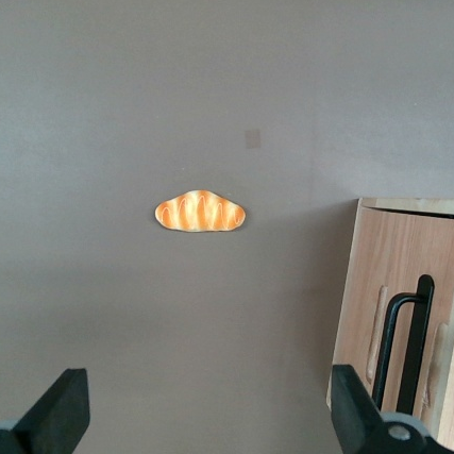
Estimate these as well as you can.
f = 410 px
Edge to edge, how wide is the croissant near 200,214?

About 2.4 inches.

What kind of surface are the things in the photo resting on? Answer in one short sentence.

They are on a plain, smooth grey surface.

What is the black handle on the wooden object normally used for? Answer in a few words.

Pulling it open or closed

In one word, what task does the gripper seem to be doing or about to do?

Opening

